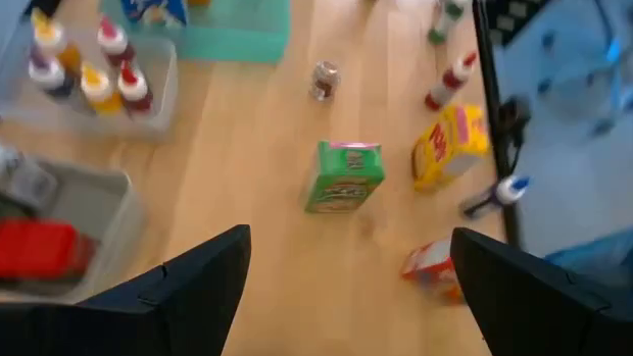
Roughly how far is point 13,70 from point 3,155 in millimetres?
150

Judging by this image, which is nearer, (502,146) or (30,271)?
(30,271)

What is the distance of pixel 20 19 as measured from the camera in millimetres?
462

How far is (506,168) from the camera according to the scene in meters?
0.539

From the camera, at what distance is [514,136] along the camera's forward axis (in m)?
0.531

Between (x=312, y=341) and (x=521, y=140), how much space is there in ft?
1.448

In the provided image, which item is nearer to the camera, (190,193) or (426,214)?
(190,193)

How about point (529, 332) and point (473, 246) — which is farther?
point (473, 246)

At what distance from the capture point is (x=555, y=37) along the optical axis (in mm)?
2043

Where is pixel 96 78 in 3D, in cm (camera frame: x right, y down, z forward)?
(-23.6, -10.7, 35.5)

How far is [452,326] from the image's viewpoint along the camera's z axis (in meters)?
0.429

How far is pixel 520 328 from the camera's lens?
0.243 feet

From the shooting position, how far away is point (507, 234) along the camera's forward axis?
19.69 inches

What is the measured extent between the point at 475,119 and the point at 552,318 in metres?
0.383

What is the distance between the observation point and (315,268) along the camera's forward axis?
16.67 inches

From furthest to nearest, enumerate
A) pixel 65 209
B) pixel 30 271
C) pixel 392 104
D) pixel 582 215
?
pixel 582 215 > pixel 392 104 > pixel 65 209 > pixel 30 271

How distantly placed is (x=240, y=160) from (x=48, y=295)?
251 millimetres

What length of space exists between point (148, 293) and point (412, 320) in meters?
0.425

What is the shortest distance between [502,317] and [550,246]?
1741 mm

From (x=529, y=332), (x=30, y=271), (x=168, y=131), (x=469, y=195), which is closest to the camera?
(x=529, y=332)

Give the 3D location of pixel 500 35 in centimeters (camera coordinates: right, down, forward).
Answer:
(49.9, -38.7, 88.8)

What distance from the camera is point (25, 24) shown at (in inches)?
15.90

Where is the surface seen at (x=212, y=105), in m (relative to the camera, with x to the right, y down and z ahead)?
(-0.151, -0.106, 0.484)
